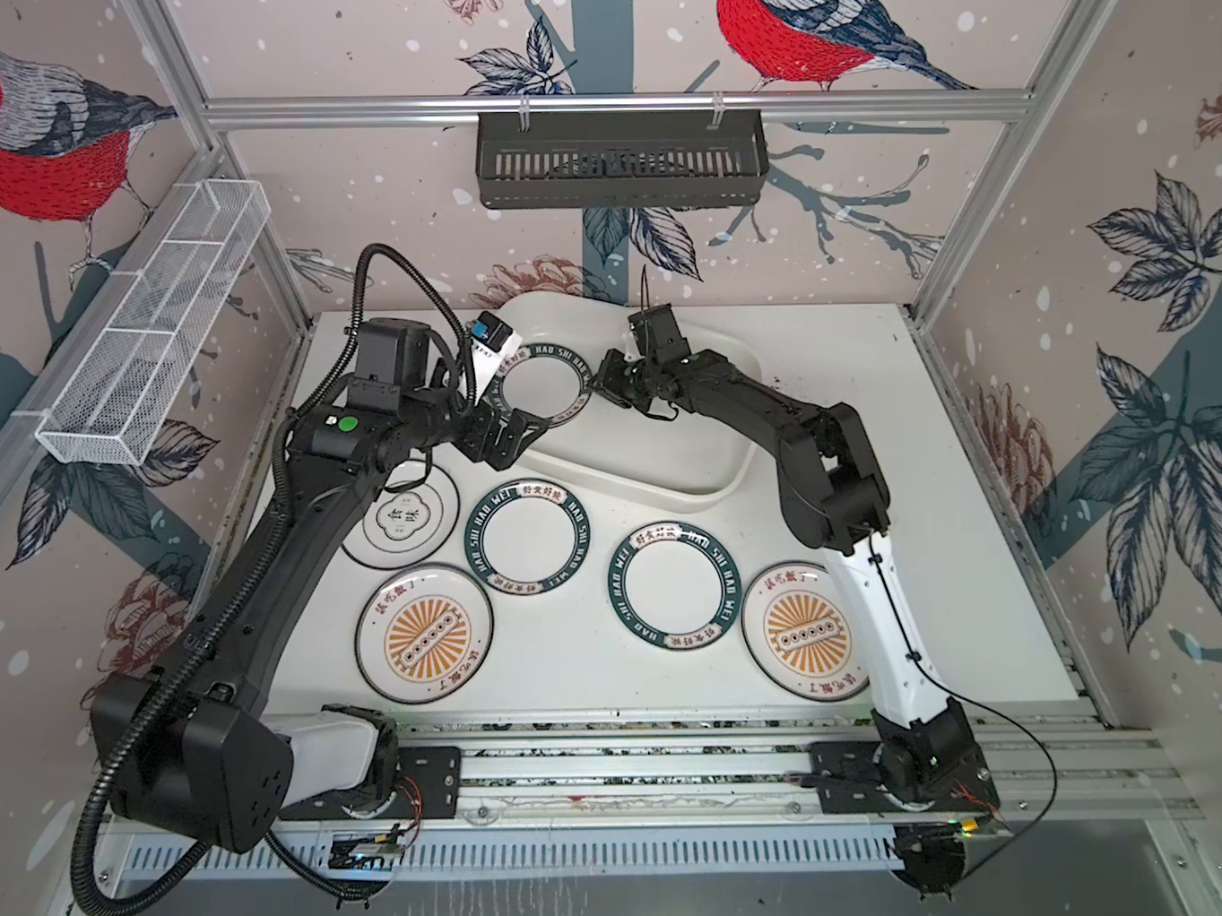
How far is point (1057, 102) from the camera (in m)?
0.920
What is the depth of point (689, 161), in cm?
108.0
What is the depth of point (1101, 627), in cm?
85.1
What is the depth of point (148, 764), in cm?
42.1
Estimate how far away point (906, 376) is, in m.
1.147
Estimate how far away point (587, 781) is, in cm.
76.3
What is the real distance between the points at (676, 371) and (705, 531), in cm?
25.8
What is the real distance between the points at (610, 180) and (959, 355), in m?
0.692
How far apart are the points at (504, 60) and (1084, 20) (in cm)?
76.2
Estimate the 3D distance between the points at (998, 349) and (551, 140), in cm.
80.3
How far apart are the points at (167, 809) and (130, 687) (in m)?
0.088
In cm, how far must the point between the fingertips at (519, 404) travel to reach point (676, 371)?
20.9
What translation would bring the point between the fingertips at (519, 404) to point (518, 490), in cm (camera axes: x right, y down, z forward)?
-2.0, 14.1, 21.0
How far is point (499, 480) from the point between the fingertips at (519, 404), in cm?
26.9
